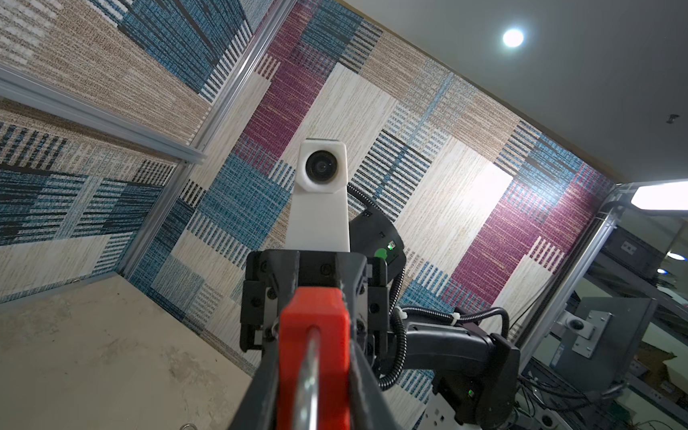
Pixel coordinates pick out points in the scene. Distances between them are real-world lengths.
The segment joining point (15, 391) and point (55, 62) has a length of 45.0 centimetres.
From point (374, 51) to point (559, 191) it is 61.5 centimetres.
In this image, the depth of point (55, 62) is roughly 32.9 centimetres.
